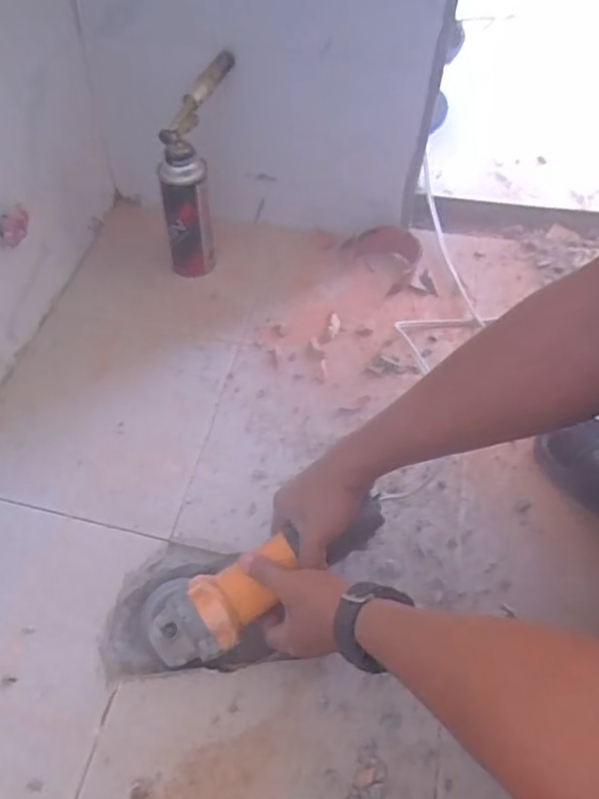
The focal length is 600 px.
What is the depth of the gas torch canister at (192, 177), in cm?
83.3
